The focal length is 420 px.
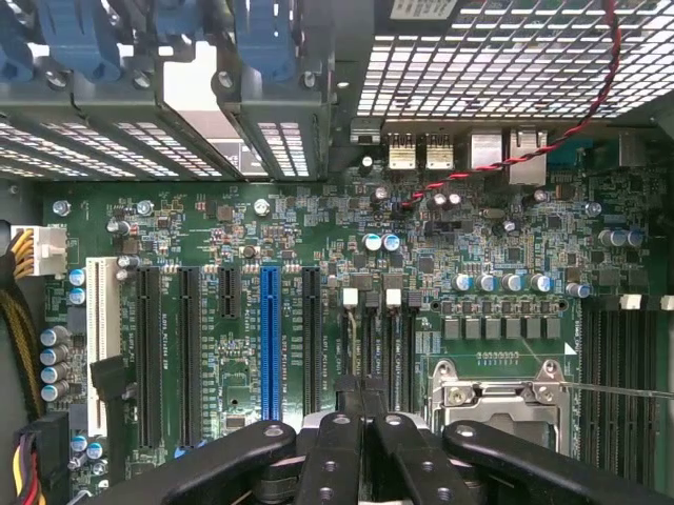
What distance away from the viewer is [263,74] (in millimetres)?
98

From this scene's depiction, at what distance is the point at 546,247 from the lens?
0.699 feet

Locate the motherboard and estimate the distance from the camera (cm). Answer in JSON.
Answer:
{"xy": [315, 221], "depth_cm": 21.0}

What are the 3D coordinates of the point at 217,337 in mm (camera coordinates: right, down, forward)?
(-60, 40, 210)

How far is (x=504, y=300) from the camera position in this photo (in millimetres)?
213

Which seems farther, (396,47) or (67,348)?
(67,348)

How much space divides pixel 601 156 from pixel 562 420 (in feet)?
0.44

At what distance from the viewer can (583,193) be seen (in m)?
0.21

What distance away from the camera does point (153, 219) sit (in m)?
0.21

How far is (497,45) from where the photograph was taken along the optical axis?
0.373ft

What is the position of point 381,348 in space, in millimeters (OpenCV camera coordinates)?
(23, 46, 210)

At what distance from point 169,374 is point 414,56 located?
0.18 metres

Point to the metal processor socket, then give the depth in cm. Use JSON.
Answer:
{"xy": [496, 404], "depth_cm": 20.8}

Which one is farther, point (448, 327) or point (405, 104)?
point (448, 327)

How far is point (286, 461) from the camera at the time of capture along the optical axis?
0.09 meters

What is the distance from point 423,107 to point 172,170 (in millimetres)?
111

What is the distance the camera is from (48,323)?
0.681ft

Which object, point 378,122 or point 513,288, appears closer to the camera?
point 378,122

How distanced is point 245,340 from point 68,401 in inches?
3.75
